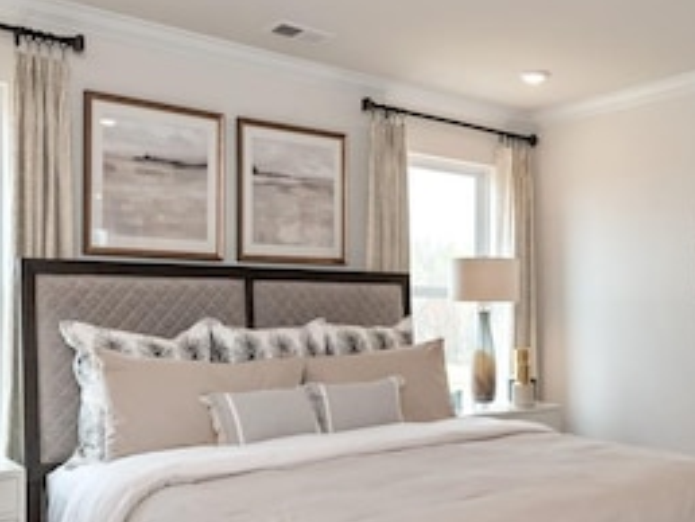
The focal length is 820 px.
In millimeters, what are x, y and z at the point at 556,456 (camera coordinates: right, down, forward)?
(764, 711, 2849)

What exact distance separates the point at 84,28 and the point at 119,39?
156 mm

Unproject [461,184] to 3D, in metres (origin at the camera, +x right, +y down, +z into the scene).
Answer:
(0.76, -0.48, 5.27)

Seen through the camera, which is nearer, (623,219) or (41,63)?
(41,63)

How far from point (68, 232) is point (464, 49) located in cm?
205

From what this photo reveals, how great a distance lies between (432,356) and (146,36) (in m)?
1.99

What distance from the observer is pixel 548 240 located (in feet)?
17.3

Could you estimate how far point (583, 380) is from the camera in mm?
4959

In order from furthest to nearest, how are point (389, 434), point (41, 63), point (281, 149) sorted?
point (281, 149), point (41, 63), point (389, 434)

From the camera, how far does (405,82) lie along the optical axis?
15.8 feet

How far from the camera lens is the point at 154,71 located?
412 centimetres

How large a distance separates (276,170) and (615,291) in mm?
2107

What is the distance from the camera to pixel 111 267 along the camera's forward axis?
3761 mm

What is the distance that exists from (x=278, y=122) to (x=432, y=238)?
124 cm

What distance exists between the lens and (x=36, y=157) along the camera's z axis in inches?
146

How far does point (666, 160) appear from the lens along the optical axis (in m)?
4.51

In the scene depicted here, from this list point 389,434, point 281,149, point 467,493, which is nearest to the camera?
point 467,493

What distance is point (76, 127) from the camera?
390 centimetres

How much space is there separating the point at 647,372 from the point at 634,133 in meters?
1.42

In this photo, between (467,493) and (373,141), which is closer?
(467,493)

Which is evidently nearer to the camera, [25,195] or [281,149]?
[25,195]

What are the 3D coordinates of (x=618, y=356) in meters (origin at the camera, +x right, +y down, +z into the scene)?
(1.64, 0.58, 4.73)

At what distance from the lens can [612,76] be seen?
14.7ft
